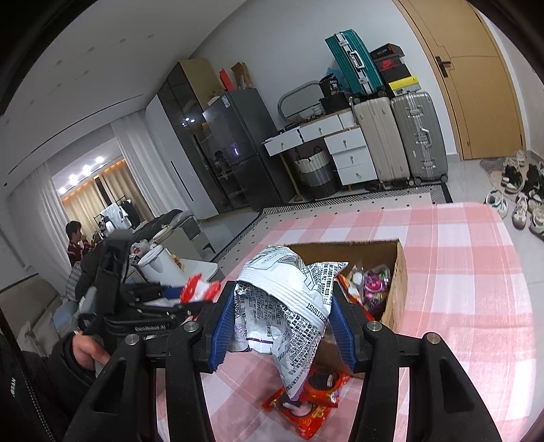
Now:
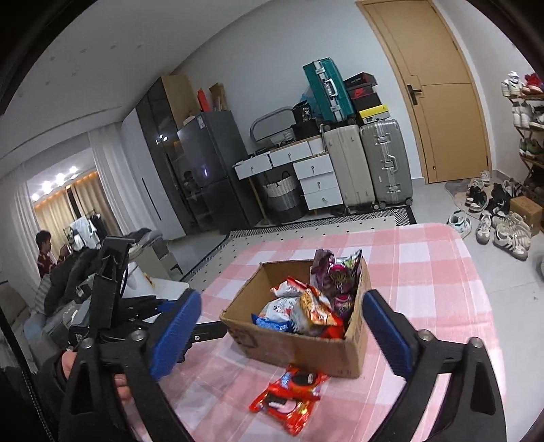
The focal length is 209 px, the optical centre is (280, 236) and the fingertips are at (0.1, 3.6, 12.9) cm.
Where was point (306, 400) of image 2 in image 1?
[322, 405]
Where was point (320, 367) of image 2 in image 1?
[342, 367]
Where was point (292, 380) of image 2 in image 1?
[309, 381]
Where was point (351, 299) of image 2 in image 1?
[384, 289]
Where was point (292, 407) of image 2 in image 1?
[306, 411]
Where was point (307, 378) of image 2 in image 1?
[326, 380]
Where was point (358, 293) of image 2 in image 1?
[394, 281]
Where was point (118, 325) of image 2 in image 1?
[121, 311]
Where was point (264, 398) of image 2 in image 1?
[279, 397]
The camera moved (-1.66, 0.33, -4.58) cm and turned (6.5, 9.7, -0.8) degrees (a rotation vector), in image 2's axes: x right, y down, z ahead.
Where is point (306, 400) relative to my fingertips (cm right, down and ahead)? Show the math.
Match in image 1: (322, 405)
Lens distortion: too large to triangulate
Depth by eye ~ 21.2 cm
Right of the camera ~ 3.3 cm
Down from the camera ~ 21.8 cm
Offset = (right, down, depth) - fingertips = (3.3, 21.8, 21.2) - (0.1, 3.6, 12.9) = (3.2, 18.2, 8.3) cm
Would the fingertips close on that exact spot? no
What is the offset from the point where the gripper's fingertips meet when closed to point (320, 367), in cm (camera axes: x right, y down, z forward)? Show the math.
Match in image 1: (342, 367)
Lens distortion: large, but it mostly cancels out here
With the camera's turn undone = (342, 367) rotated by (-6.5, -9.7, 0.8) degrees = (306, 398)
Shift in y = 398 - 367 = 31 px
Pixels from centre = 398 - 236 = 162 px
Depth = (focal length * move down - pixels from centre * move ahead) / shift = (209 * 0.33 - 162 * (-4.58)) / 31 = (68.97 - (-741.96)) / 31 = 810.93 / 31 = 26.2 cm
Right of the camera ~ 5.9 cm
Down from the camera ~ 19.5 cm
Offset = (right, down, depth) - fingertips = (5.9, 19.5, 26.2) - (0.1, 3.6, 12.9) = (5.8, 15.9, 13.3) cm
Would the fingertips close on that exact spot? no
